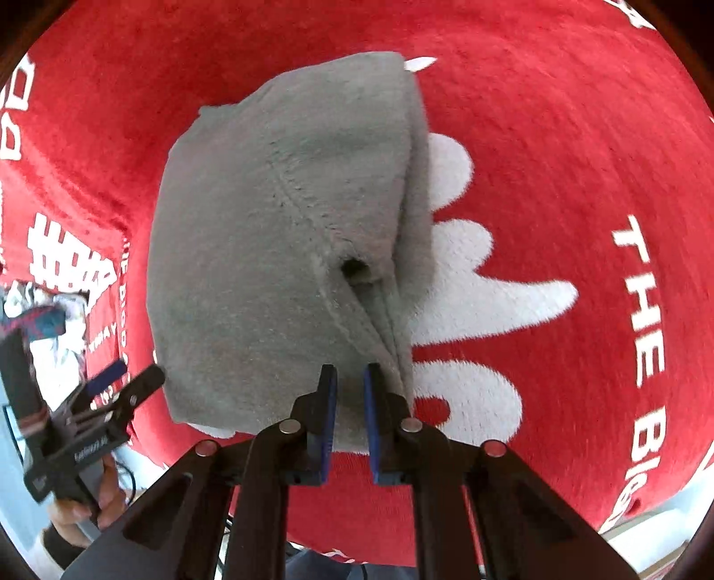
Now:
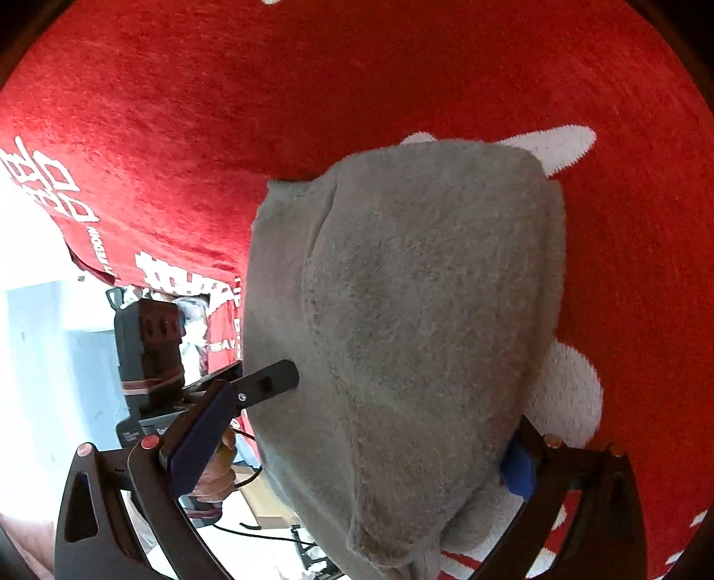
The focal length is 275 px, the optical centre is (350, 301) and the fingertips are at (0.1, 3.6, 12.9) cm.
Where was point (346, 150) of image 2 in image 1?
[280, 69]
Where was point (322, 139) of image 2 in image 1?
[259, 62]
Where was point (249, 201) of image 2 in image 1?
[172, 132]
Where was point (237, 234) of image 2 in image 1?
[146, 177]
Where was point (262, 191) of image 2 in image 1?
[191, 118]
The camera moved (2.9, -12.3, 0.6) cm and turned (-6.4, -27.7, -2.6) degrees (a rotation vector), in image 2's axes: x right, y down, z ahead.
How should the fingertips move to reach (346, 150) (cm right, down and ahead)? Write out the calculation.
In image 1: (280, 69)
Lens distortion: too large to triangulate
Estimated depth ≈ 17.9 cm
Right of the camera ≈ -0.3 cm
Down from the camera ≈ -11.0 cm
Offset = (right, down, depth) − fingertips = (-0.3, -11.0, 17.9) − (0.1, 3.6, 12.9) = (-0.4, -14.6, 5.0) cm
Between the fingers? no
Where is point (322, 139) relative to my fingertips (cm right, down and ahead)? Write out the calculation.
In image 1: (259, 62)
Lens distortion: too large to triangulate
Estimated depth ≈ 17.1 cm
Right of the camera ≈ -2.0 cm
Down from the camera ≈ -11.5 cm
Offset = (right, down, depth) − fingertips = (-2.0, -11.5, 17.1) − (0.1, 3.6, 12.9) = (-2.1, -15.1, 4.2) cm
Between the fingers? no
